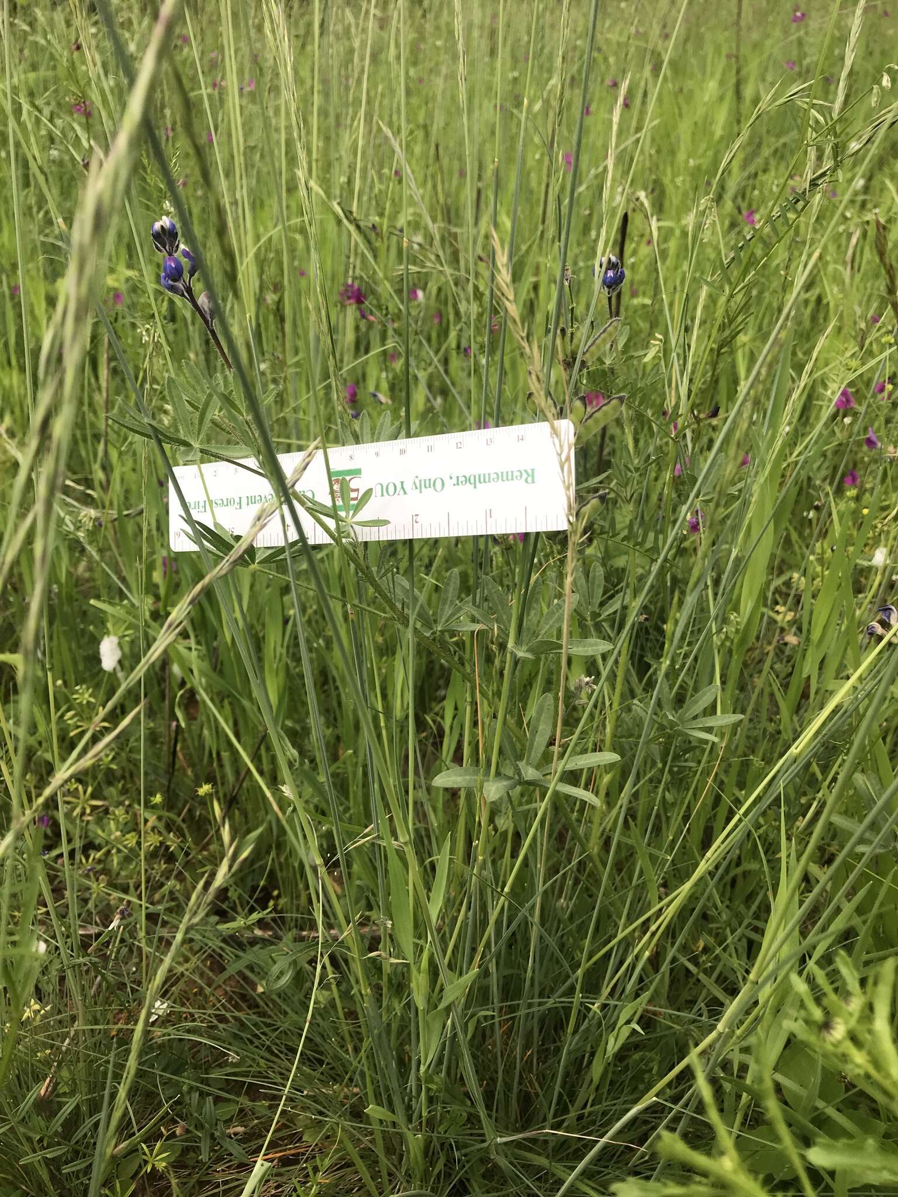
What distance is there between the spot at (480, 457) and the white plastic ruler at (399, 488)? Somewhere around 3.3 centimetres.
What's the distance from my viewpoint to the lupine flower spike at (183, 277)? The lupine flower spike at (183, 277) sits about 35.4 centimetres away.
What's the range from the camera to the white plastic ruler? The depth is 35.2 centimetres.
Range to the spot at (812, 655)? 45.6 centimetres.
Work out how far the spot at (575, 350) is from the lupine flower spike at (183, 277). It's about 13.9 centimetres.
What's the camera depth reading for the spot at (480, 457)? Approximately 33.7 centimetres.
